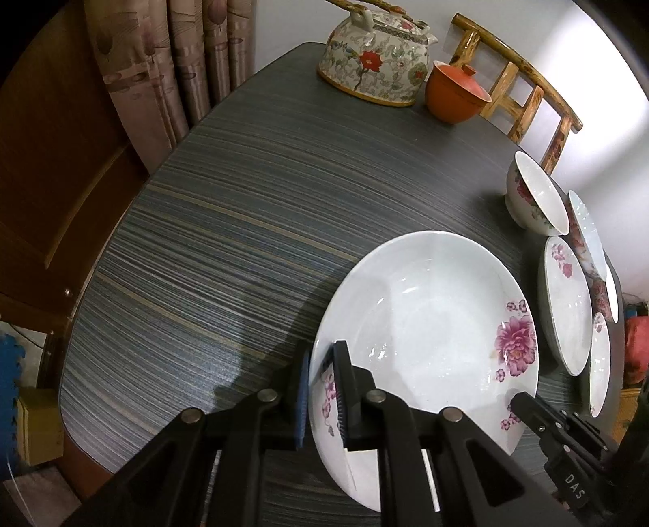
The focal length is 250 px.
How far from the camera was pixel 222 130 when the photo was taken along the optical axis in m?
0.177

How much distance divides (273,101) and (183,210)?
148mm

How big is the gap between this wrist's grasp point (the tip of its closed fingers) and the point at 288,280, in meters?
0.044

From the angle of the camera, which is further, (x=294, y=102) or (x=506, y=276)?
(x=294, y=102)

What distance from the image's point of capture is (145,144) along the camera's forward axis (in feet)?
1.609

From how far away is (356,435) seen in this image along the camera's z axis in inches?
2.50

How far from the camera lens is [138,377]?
0.370ft

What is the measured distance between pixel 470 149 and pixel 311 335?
0.301 meters

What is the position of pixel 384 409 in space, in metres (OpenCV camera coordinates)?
(0.021, 0.041, 0.070)

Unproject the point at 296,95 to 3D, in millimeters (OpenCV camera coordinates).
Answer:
(-24, -194, 210)

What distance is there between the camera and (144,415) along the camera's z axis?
10.6cm

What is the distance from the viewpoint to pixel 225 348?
131 mm

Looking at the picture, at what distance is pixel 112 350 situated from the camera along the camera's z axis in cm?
11.3

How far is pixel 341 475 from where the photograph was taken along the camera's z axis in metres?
0.094

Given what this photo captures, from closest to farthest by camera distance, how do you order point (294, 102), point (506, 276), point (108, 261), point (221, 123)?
point (108, 261) → point (506, 276) → point (221, 123) → point (294, 102)

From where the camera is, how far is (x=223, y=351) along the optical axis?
130 mm

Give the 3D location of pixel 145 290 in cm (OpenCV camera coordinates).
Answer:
(-11.0, 0.7, 12.9)

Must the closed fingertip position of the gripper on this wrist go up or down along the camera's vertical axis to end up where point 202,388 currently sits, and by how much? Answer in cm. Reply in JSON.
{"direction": "down", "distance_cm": 2.8}

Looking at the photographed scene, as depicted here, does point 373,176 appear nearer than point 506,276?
No

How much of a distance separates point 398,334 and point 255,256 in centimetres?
10.1

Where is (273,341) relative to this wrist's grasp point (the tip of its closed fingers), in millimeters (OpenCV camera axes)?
(-26, 1, 7)

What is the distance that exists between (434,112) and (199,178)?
29.4cm

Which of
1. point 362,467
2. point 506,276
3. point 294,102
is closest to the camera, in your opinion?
point 362,467

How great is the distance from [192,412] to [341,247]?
13.1 cm

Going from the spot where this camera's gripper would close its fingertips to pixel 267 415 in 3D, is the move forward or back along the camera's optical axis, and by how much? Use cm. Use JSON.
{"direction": "back", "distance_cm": 6.0}

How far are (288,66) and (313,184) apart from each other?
217 mm
